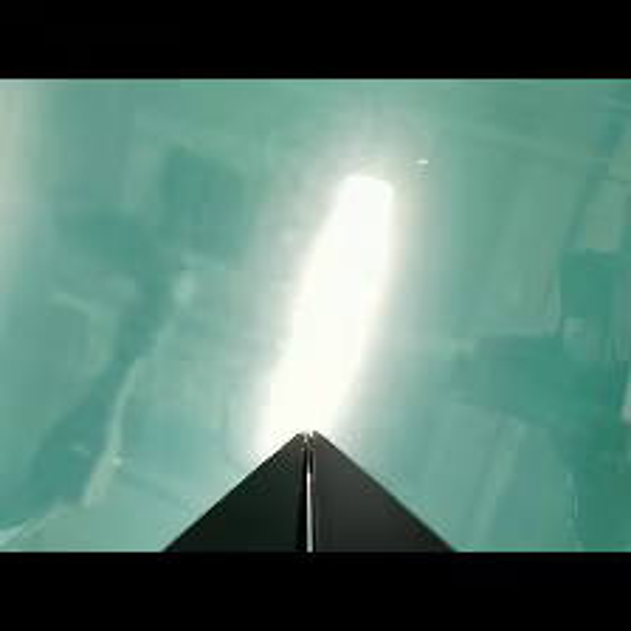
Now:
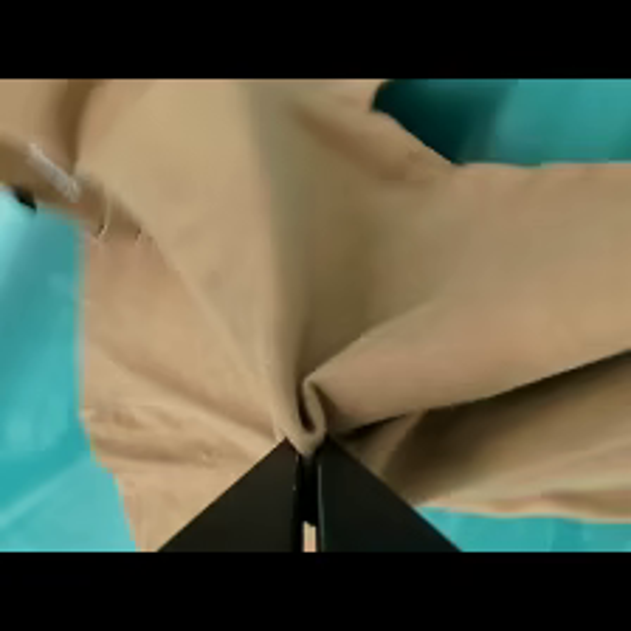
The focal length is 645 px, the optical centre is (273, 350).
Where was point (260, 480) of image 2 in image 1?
on the gripper
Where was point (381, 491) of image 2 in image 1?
on the gripper
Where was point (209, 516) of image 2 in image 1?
on the gripper
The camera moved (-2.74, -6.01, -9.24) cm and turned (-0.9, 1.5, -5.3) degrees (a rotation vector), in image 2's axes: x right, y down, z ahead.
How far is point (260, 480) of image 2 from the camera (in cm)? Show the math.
Same point in image 1: it moves with the camera, so can't triangulate
Estimated depth ≈ 13.4 cm
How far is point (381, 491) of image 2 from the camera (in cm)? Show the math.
Same point in image 1: it moves with the camera, so can't triangulate
Estimated depth ≈ 12.8 cm
